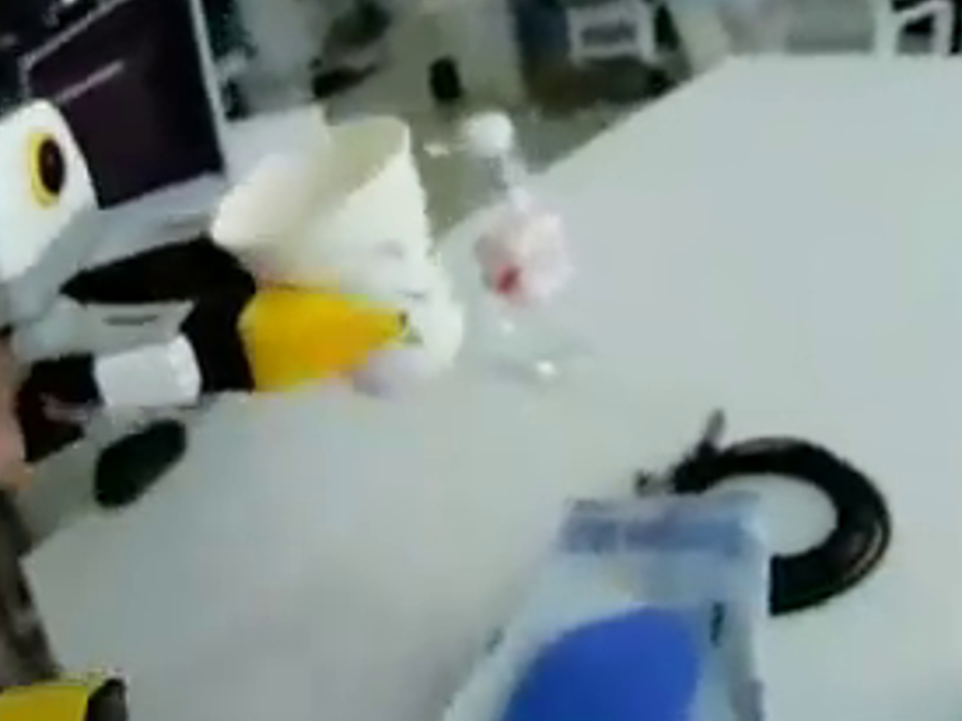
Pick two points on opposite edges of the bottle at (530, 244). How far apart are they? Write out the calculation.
Physical span ≈ 5.7 cm
Edges: (474, 251), (565, 241)
Apparent span = √((565 − 474)² + (251 − 241)²) = 92 px
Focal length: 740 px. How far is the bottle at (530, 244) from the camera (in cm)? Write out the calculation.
Depth = focal length × physical span / apparent span = 740 × 5.7 / 92 = 45.8 cm
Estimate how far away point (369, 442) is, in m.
0.499
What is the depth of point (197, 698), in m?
0.341
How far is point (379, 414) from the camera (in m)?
0.525
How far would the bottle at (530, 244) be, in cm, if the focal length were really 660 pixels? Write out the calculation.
Depth = focal length × physical span / apparent span = 660 × 5.7 / 92 = 40.9 cm
